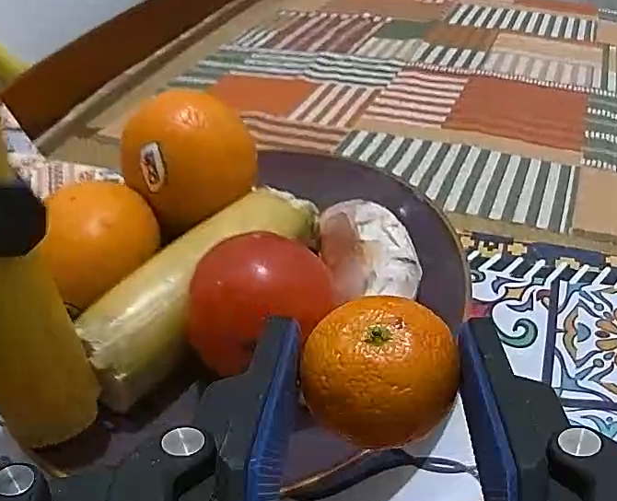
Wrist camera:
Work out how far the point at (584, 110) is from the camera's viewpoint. 69.5 centimetres.
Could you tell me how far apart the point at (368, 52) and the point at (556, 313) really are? 78.9 centimetres.
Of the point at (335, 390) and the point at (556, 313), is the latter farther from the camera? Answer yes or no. Yes.
